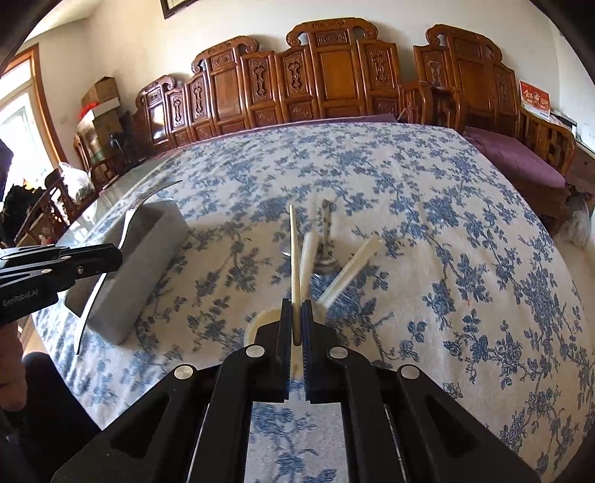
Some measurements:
- Depth of the point at (217, 73) from the viewer?
(A) 56cm
(B) 111cm
(C) 28cm
(D) 14cm
- (B)
- Depth of the point at (195, 305) from the viewer?
(A) 13cm
(B) 22cm
- (B)
- Depth of the point at (201, 118) from the viewer?
(A) 132cm
(B) 81cm
(C) 213cm
- (A)
- Depth of the point at (259, 285) from the viewer?
(A) 22cm
(B) 12cm
- (A)
- Depth of the point at (149, 107) from the viewer?
(A) 134cm
(B) 581cm
(C) 279cm
- (A)
